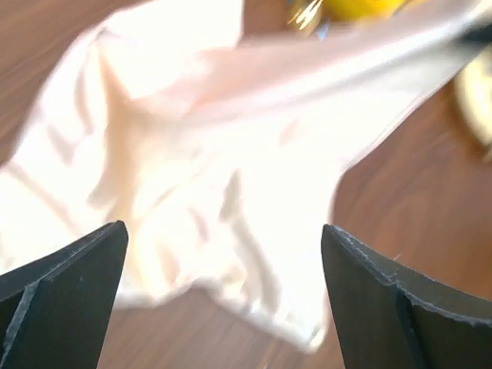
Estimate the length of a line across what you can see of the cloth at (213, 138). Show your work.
True size ≈ 33.3 cm
Opposite edges: (61, 58), (332, 201)
Apparent size = √((332 − 61)² + (201 − 58)²) = 306 px
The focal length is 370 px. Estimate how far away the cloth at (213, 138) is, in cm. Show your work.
Distance from the camera = focal length × true size ÷ apparent size = 370 × 33.3 ÷ 306 = 40.3 cm
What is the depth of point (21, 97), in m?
0.35
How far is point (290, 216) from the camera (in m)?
0.41
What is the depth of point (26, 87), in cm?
35.8
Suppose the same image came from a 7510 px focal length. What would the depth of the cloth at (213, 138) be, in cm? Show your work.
Distance from the camera = focal length × true size ÷ apparent size = 7510 × 33.3 ÷ 306 = 817.3 cm
